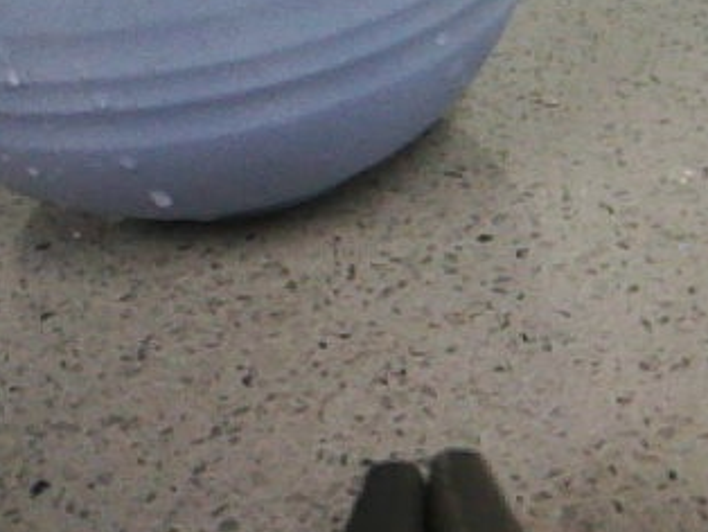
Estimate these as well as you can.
The 3D distance between point column 116, row 501 and point column 591, row 28 comes to 16.8 cm.
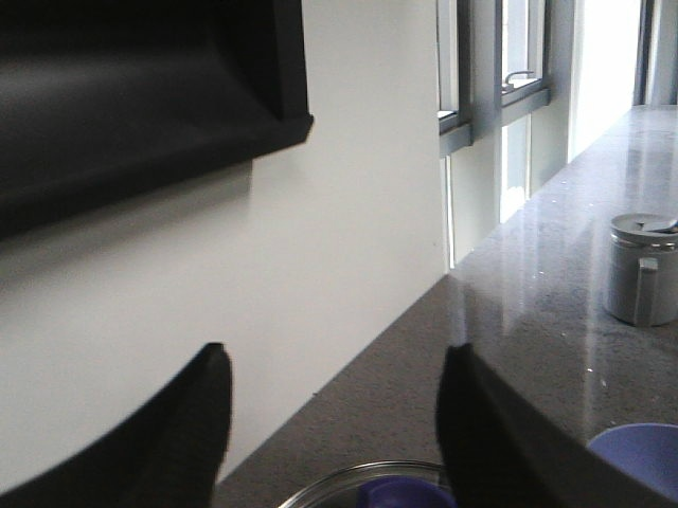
The 3D distance between point column 184, row 235 and point column 525, row 425 comes to 37.2 cm.
